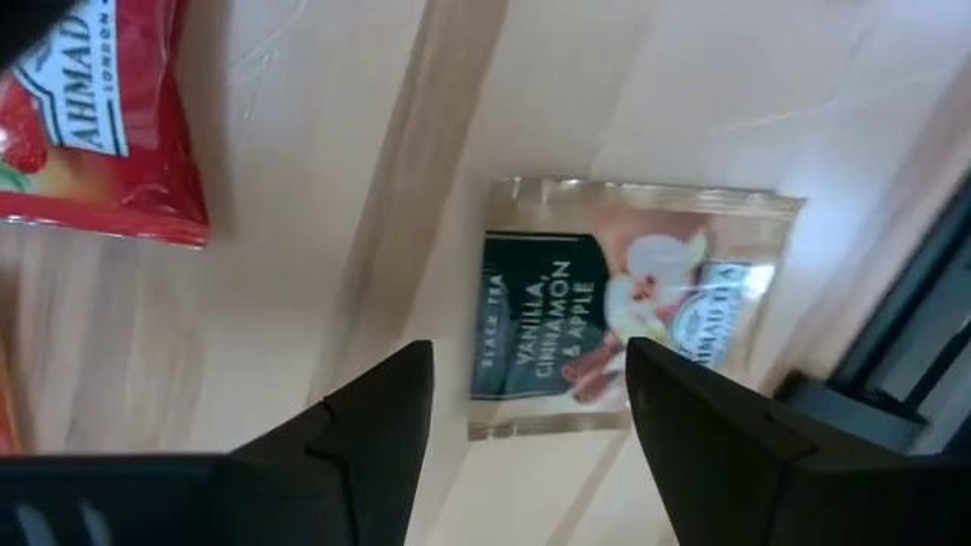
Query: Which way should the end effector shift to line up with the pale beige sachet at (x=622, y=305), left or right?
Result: right
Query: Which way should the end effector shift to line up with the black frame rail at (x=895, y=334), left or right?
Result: right
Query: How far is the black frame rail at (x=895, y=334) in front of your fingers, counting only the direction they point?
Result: 3.6 centimetres
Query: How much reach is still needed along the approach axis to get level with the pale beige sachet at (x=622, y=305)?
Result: 1.6 centimetres
